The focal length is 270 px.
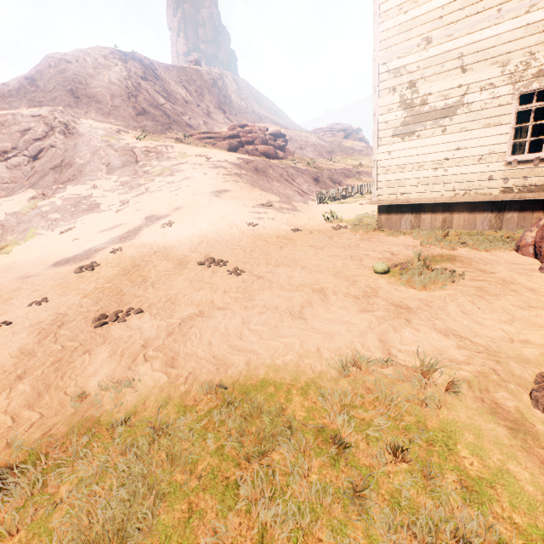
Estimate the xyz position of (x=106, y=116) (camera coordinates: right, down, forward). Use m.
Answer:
(-18.99, -17.82, 31.25)

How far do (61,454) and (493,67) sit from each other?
1037 centimetres

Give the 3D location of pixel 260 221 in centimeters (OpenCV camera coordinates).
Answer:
(-51, -224, 1206)

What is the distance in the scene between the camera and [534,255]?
5461 millimetres

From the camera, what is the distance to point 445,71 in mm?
7051

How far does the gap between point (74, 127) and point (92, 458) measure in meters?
31.2

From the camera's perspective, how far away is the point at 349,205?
18.3 meters

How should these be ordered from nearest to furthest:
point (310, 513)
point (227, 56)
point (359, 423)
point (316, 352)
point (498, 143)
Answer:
point (310, 513) < point (359, 423) < point (316, 352) < point (498, 143) < point (227, 56)

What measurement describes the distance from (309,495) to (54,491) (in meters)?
1.82

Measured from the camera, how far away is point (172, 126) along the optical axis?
1366 inches

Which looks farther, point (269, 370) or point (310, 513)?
point (269, 370)

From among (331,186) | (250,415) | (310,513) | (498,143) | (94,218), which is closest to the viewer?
(310,513)

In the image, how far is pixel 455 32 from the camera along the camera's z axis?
6.71 metres

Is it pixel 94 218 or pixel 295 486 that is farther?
pixel 94 218

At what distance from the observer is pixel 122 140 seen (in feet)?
79.3

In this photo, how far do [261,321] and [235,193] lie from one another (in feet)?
40.5

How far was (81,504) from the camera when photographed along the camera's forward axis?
6.09 feet

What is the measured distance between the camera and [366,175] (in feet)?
115

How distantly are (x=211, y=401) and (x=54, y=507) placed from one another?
1.24m

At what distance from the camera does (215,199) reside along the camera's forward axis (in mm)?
14344

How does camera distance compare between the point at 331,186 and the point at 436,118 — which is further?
the point at 331,186

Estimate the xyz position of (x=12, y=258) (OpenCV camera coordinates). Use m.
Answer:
(-10.52, -0.53, 11.02)

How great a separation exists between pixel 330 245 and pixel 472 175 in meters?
4.16
